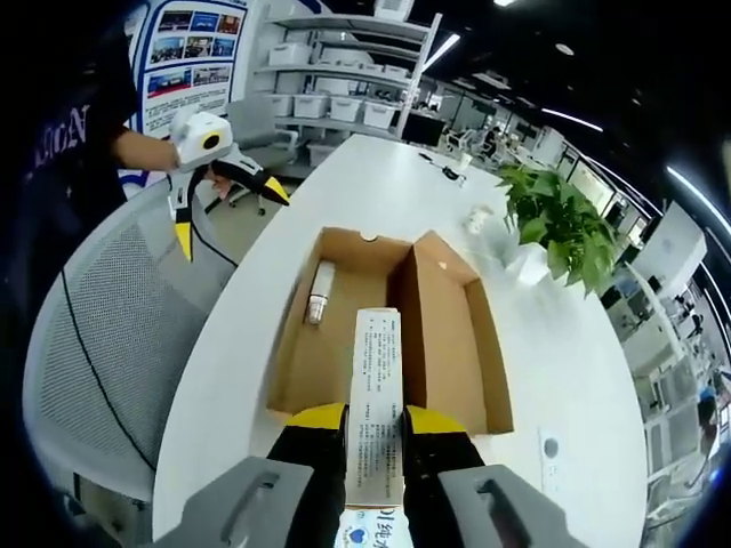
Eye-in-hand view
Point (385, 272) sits 441 mm from the camera.
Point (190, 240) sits 220 mm from the camera.
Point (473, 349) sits 368 mm from the camera.
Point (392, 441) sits 97 mm from the camera.
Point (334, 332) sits 351 mm from the camera.
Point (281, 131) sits 1665 mm from the camera.
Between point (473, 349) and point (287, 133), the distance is 2196 mm.
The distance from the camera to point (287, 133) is 1657 mm.
